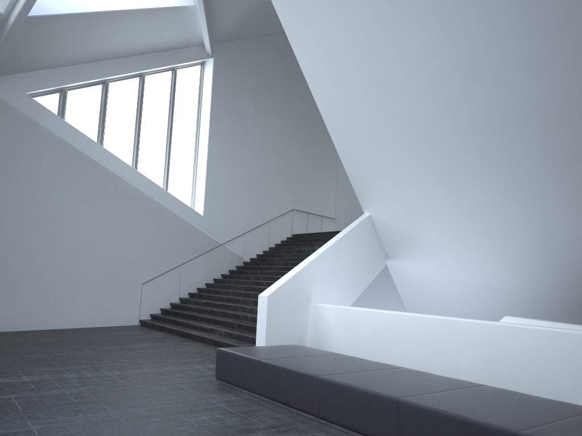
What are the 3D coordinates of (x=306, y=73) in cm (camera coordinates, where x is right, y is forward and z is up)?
(38, 1213, 348)

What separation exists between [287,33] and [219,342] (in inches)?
283

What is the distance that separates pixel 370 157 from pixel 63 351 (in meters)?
8.31

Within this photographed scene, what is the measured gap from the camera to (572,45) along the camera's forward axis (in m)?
7.05

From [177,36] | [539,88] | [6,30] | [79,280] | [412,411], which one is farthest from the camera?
[177,36]

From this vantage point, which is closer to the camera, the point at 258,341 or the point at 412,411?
the point at 412,411

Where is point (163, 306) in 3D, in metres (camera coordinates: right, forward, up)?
(-4.11, 16.32, -2.88)

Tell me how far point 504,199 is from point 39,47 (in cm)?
1161

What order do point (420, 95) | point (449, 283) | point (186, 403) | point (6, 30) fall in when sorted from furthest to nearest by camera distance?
1. point (449, 283)
2. point (6, 30)
3. point (420, 95)
4. point (186, 403)

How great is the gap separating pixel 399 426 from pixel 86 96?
13.8 m

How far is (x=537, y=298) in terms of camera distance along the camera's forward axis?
1237cm

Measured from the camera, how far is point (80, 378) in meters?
7.53

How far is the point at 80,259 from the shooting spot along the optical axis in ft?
46.3

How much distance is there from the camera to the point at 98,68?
14.8 metres

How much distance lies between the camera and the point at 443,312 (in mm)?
17035

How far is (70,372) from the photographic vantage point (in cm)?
791

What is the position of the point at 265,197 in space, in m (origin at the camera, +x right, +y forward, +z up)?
(-1.05, 20.55, 0.85)

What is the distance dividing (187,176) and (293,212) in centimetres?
560

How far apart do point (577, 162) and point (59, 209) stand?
483 inches

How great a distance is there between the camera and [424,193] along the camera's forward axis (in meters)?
12.4

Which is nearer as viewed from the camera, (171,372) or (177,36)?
(171,372)

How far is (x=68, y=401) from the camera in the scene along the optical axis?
618 cm

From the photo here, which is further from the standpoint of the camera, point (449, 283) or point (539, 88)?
point (449, 283)
